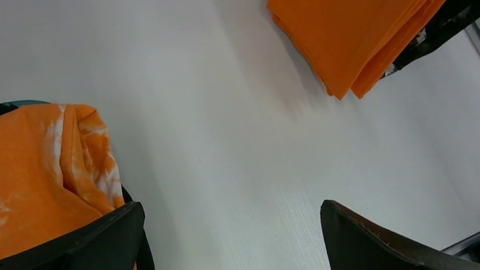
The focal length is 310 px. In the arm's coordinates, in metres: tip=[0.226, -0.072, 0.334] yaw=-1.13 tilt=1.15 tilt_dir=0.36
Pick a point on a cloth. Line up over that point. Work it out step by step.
Cloth: at (351, 24)
Spot straight below the gripper: (193, 240)
Gap right in the picture ≈ 0.184 m
Gap up in the picture ≈ 0.265 m
Picture right, in the arm's axes = (cos(yaw), sin(yaw)) = (cos(-1.13), sin(-1.13)) = (0.427, -0.904)
Picture up, in the arm's axes = (-sin(yaw), cos(yaw)) = (0.904, 0.427)
Move = gap right × picture right + gap up × picture up = 0.184 × (0.427, -0.904) + 0.265 × (0.904, 0.427) = (0.318, -0.053) m
Target = tip + move = (0.226, -0.072) + (0.318, -0.053) = (0.544, -0.125) m
Distance to move = √(0.318² + (-0.053)²) = 0.322 m
Lined up to begin with (within 0.02 m)? 0.322 ≥ 0.02, so no
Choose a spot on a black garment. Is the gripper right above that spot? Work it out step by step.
Black garment: at (459, 11)
Spot straight below the gripper: (193, 240)
Gap right in the picture ≈ 0.319 m
Gap up in the picture ≈ 0.280 m
Picture right, in the arm's axes = (cos(yaw), sin(yaw)) = (cos(-1.13), sin(-1.13)) = (0.427, -0.904)
Picture up, in the arm's axes = (-sin(yaw), cos(yaw)) = (0.904, 0.427)
Move = gap right × picture right + gap up × picture up = 0.319 × (0.427, -0.904) + 0.280 × (0.904, 0.427) = (0.389, -0.169) m
Target = tip + move = (0.226, -0.072) + (0.389, -0.169) = (0.615, -0.241) m
Distance to move = √(0.389² + (-0.169)²) = 0.424 m
Lined up (within 0.02 m)? 0.424 ≥ 0.02, so no
